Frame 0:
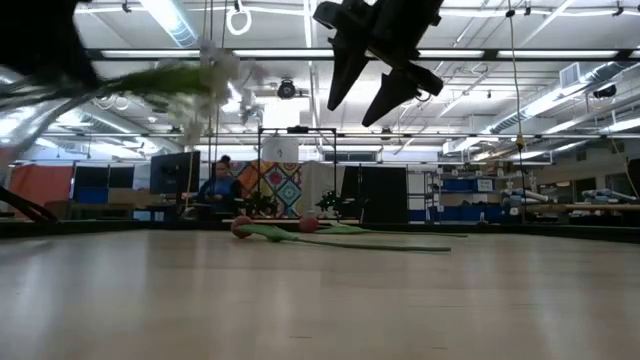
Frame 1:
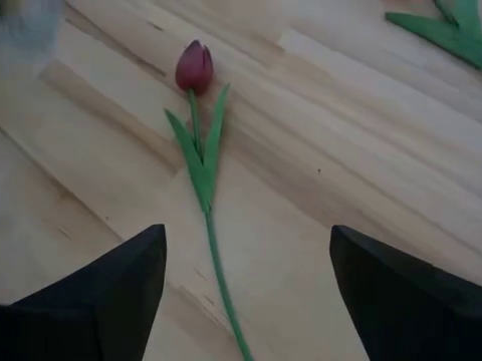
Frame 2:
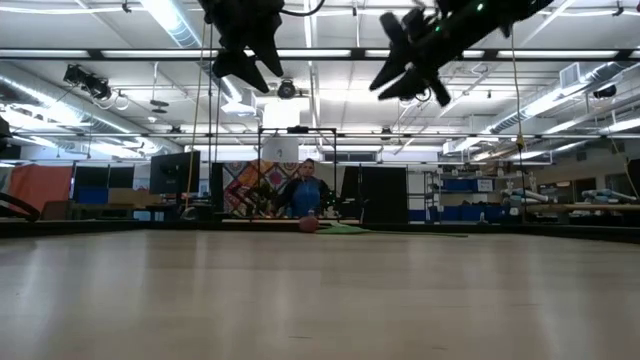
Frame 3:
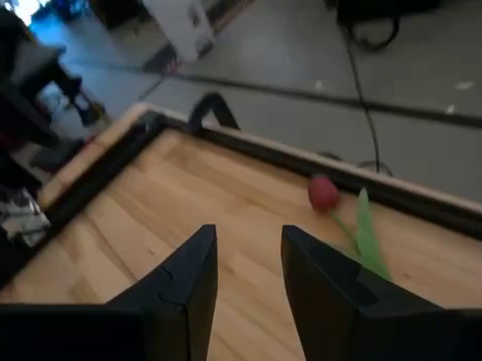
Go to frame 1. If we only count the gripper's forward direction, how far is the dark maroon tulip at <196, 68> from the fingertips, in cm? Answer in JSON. {"result_cm": 21.9}
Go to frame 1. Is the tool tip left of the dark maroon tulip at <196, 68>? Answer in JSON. {"result": false}
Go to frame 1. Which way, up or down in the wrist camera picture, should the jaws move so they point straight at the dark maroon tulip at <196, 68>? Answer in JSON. {"result": "up"}
